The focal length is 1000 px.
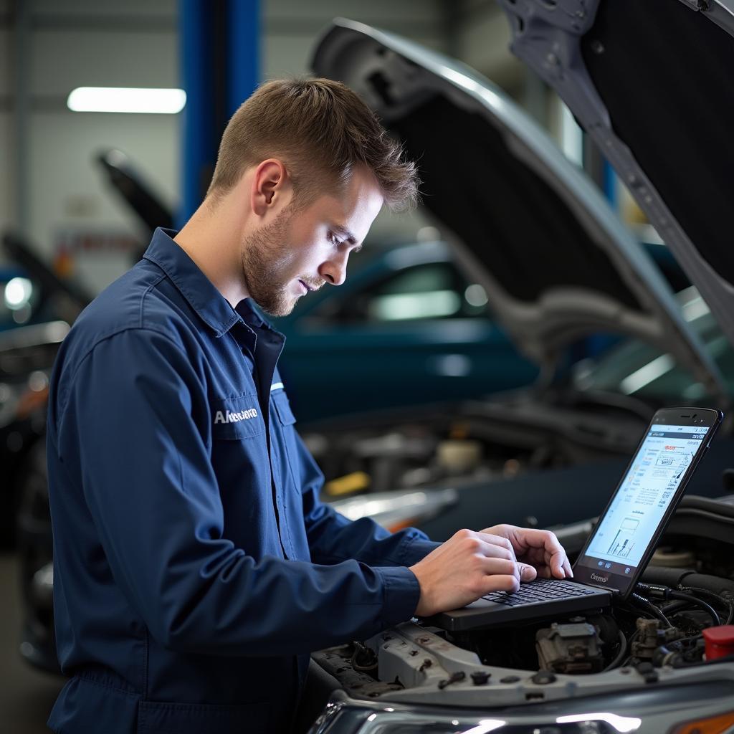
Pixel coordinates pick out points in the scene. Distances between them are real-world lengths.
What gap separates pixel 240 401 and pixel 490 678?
0.49 metres

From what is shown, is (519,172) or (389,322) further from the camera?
(389,322)

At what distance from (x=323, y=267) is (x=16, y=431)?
367cm

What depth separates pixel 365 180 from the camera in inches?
55.6

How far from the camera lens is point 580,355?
5.50 metres

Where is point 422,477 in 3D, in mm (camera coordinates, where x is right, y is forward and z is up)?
(174, 3141, -348)

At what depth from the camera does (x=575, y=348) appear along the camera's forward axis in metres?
5.51

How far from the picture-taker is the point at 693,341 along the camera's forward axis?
276 cm

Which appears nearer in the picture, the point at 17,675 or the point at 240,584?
the point at 240,584

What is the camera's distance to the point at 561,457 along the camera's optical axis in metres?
3.20

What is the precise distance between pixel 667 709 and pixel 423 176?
2285 mm

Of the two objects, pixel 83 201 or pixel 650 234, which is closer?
pixel 650 234

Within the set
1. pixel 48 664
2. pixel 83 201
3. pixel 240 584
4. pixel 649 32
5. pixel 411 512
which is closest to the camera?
pixel 240 584

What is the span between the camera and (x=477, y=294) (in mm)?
5852

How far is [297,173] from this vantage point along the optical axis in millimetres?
1357

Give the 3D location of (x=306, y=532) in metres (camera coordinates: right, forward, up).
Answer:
(-0.10, 1.69, -0.28)

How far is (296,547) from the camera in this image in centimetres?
154

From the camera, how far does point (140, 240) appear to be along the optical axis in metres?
12.6

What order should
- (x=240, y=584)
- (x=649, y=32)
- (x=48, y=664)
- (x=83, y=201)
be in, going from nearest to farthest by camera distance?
(x=240, y=584) < (x=649, y=32) < (x=48, y=664) < (x=83, y=201)

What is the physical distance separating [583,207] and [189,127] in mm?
2016

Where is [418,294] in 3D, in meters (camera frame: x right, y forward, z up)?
(0.29, 5.75, 0.42)

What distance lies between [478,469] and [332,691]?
1.99m

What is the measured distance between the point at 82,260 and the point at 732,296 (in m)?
11.3
